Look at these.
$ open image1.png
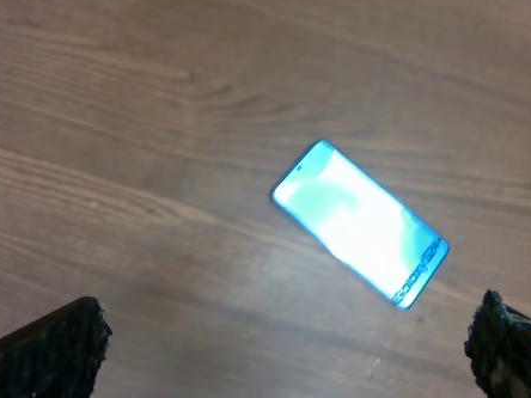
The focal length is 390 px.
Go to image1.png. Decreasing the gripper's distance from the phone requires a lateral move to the right.
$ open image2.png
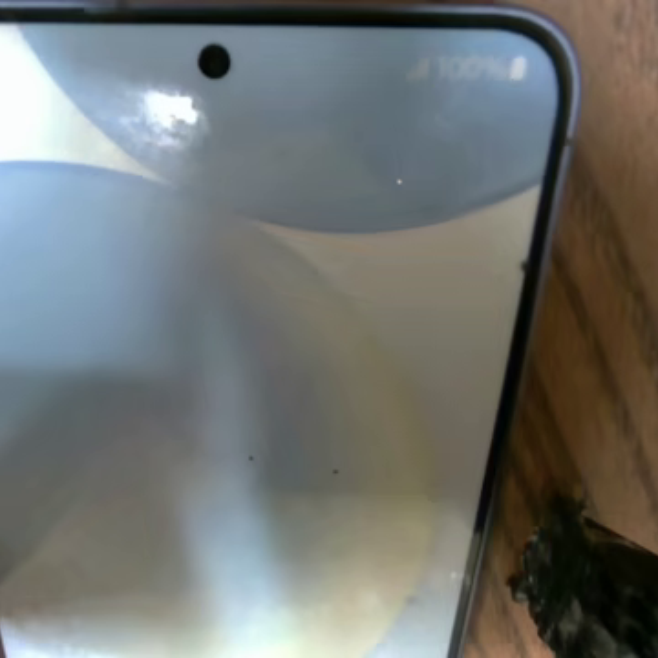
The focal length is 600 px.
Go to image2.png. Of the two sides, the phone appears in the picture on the left.
